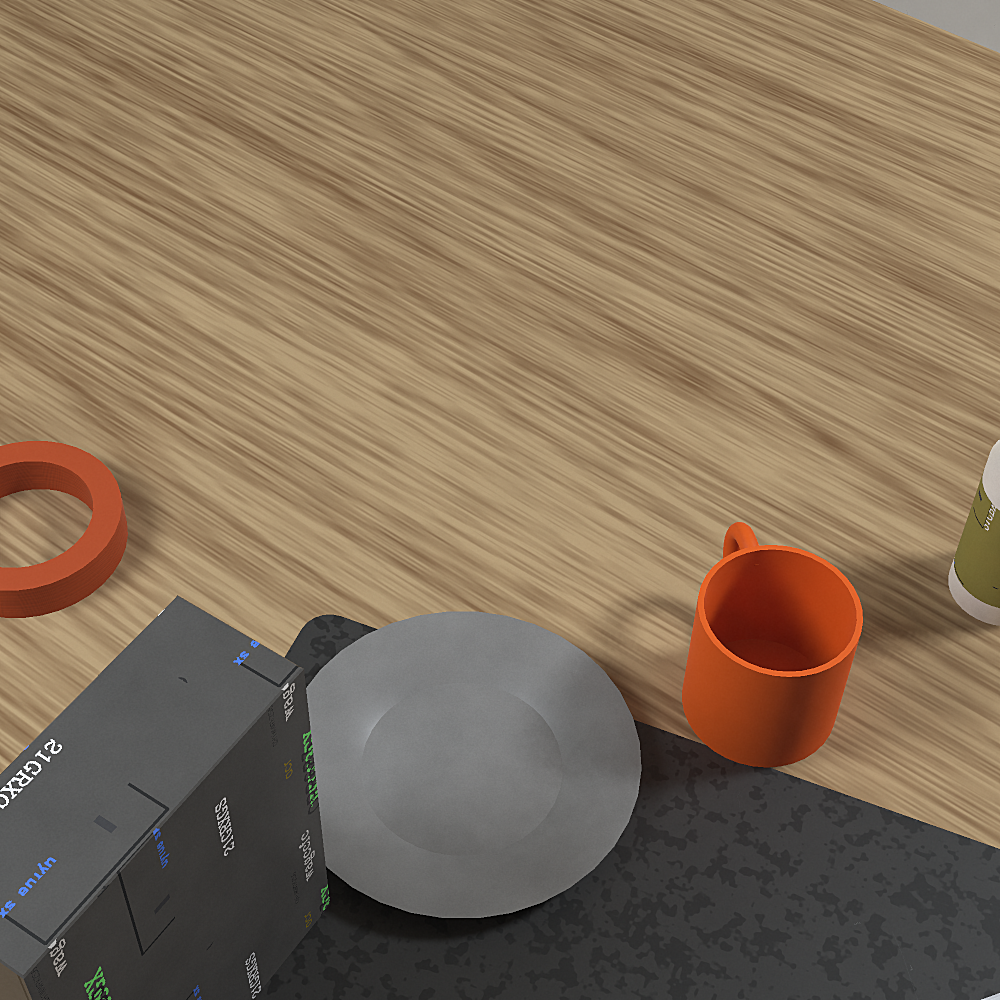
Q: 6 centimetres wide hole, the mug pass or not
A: No
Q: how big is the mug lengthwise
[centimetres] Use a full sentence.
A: End to end, the mug spans about 11 centimetres.
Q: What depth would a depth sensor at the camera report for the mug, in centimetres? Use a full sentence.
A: Looking through the camera, the mug is about 94 centimetres away.
